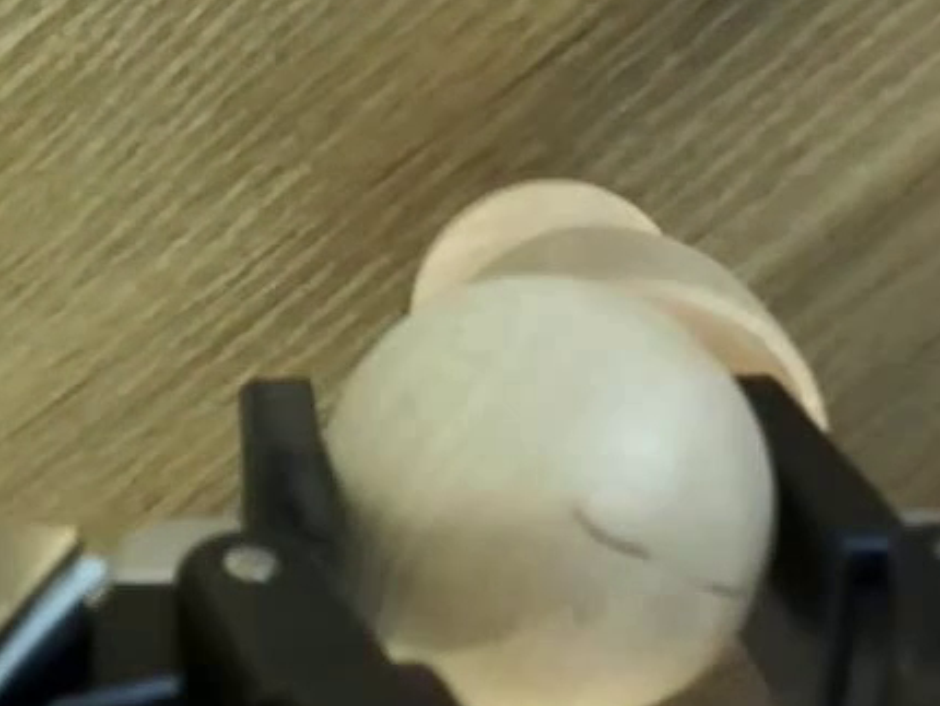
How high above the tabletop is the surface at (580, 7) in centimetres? The surface at (580, 7) is 0cm above the tabletop.
